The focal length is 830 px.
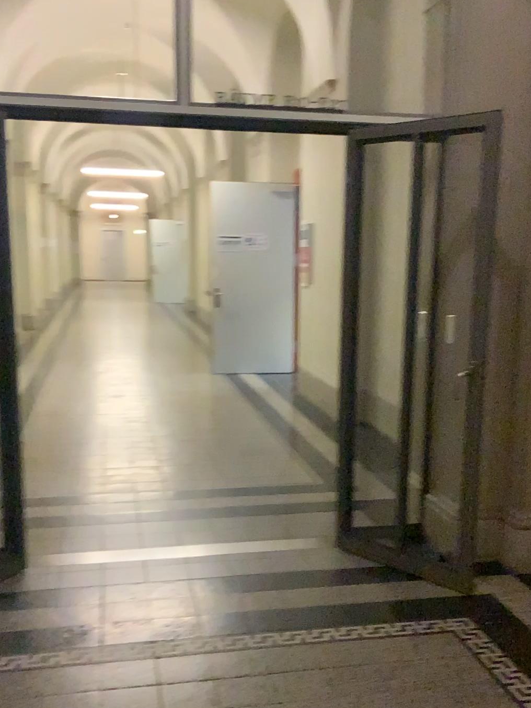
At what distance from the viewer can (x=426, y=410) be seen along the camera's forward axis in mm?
4427

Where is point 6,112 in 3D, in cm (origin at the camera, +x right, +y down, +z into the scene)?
(-111, -103, 366)

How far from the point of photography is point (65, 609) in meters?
3.52

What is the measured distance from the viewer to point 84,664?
3055 millimetres

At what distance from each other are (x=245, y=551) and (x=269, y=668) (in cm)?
123

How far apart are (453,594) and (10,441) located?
2.20 metres

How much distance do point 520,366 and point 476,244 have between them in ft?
2.54

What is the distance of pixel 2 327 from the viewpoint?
384 centimetres

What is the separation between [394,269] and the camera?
488 cm

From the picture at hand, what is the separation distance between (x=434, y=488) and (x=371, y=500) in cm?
34

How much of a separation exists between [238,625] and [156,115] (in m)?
2.32

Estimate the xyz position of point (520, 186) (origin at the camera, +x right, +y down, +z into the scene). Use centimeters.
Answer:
(121, -79, 395)

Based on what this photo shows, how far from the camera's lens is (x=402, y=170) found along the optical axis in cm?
473

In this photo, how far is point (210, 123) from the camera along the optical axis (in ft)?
13.2

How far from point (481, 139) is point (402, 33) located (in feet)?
5.79

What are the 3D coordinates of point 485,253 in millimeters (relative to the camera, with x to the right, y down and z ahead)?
(942, -431, 3570)

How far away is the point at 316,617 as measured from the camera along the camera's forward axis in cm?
347

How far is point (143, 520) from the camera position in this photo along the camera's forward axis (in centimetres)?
465
